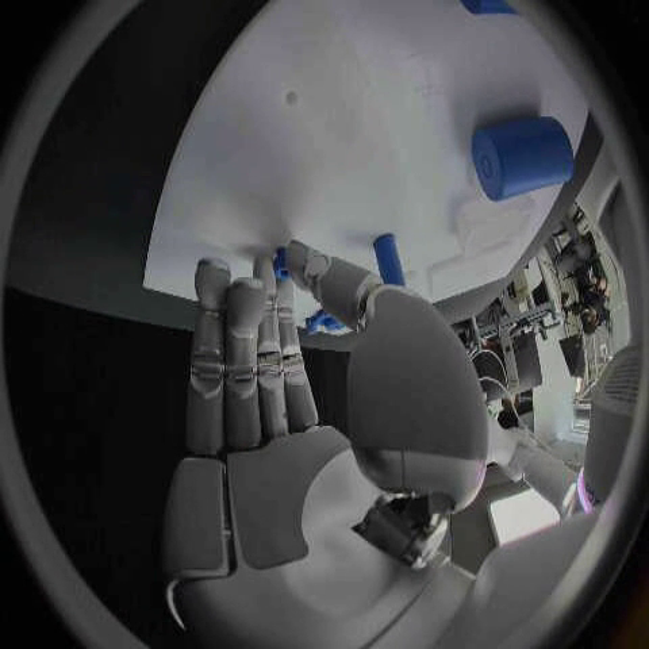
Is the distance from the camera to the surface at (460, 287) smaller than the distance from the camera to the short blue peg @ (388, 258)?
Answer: No.
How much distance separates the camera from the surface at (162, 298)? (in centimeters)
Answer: 18
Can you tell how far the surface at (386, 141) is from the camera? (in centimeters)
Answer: 7
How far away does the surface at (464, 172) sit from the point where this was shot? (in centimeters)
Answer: 8
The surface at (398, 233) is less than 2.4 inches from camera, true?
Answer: No.
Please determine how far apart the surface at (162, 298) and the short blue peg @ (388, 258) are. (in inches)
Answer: 10
